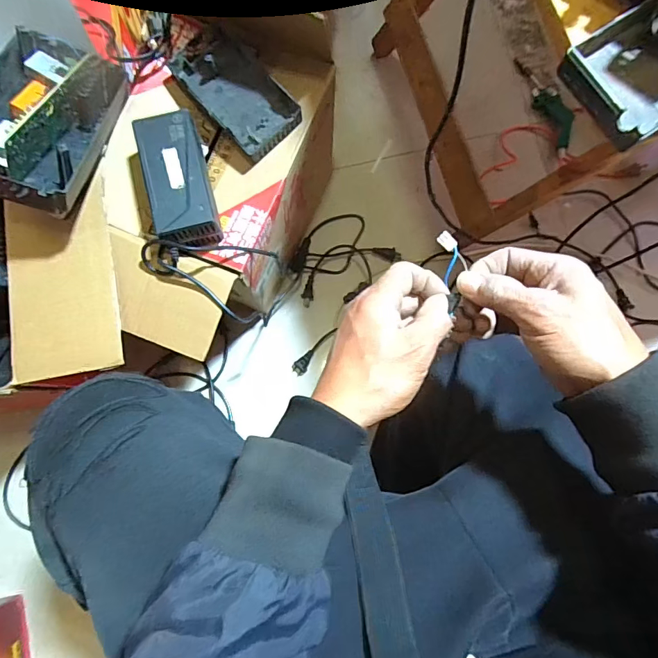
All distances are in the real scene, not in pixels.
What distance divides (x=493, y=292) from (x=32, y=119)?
0.475 meters

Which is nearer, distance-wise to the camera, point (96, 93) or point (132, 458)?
point (132, 458)

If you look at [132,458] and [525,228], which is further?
[525,228]

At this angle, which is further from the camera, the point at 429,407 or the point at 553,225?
the point at 553,225

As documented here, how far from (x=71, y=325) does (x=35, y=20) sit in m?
0.347

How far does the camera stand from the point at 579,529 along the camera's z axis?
0.368 m

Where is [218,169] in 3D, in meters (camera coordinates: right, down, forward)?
(-0.148, -0.214, 0.587)

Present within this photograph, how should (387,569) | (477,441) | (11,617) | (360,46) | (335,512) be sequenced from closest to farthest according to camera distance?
(335,512)
(387,569)
(477,441)
(11,617)
(360,46)

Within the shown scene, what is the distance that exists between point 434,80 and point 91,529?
31.82 inches

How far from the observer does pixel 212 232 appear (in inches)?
20.88

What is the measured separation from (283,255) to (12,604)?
73.6cm

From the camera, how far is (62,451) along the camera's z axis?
30.7 cm

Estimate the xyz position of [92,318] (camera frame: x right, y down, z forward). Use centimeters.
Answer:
(-28.2, -1.3, 52.3)

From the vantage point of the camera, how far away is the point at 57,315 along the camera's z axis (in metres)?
0.528

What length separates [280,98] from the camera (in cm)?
57.1

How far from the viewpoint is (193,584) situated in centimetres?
24.9

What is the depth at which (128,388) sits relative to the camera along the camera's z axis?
1.102 feet

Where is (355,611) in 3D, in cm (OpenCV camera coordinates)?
(2.0, 20.9, 32.5)

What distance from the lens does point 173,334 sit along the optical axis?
1.822 ft

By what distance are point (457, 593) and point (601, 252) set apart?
0.752m

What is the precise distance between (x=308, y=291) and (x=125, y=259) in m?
0.354

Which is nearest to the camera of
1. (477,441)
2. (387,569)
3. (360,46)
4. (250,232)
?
(387,569)

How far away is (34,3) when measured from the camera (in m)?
0.483
